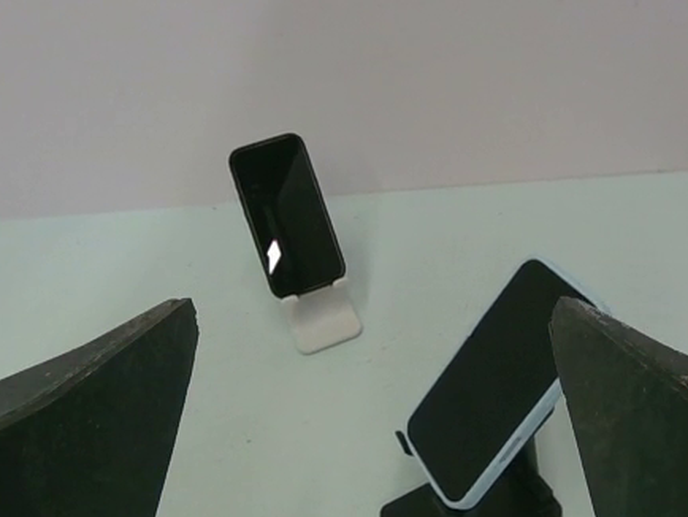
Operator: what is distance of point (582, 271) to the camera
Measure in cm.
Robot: Point (582, 271) sits 61.2 centimetres from the camera.
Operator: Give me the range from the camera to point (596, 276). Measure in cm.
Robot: The camera sees point (596, 276) at a depth of 60.2 centimetres.
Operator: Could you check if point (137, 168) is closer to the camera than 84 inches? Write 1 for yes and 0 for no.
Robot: 1
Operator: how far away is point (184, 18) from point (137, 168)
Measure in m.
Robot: Point (137, 168) and point (184, 18) sit about 0.236 metres from each other.
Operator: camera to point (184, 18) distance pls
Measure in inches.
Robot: Point (184, 18) sits 28.3 inches from the camera.
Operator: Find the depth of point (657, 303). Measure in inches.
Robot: Looking through the camera, point (657, 303) is about 22.0 inches away.
